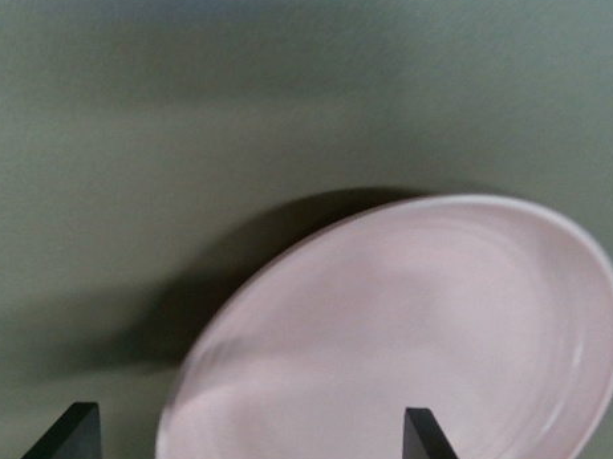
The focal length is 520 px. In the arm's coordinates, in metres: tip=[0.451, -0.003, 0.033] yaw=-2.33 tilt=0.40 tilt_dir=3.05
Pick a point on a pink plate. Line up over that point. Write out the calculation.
Pink plate: pixel (414, 354)
Spot straight below the gripper: (234, 368)
Error right in the picture ≈ 0.078 m
Error up in the picture ≈ -0.011 m (as if seen from straight overhead; perspective puts the point's pixel above the landing spot)
Picture right, in the arm's axes = (cos(yaw), sin(yaw)) = (cos(-2.33), sin(-2.33)) = (-0.688, -0.725)
Picture up, in the arm's axes = (-sin(yaw), cos(yaw)) = (0.725, -0.688)
Move = error right × picture right + error up × picture up = 0.078 × (-0.688, -0.725) + (-0.011) × (0.725, -0.688) = (-0.062, -0.049) m
Target = tip + move = (0.451, -0.003) + (-0.062, -0.049) = (0.389, -0.052) m
Distance to move = √((-0.062)² + (-0.049)²) = 0.079 m
Lined up already (within 0.02 m)? 0.079 ≥ 0.02, so no
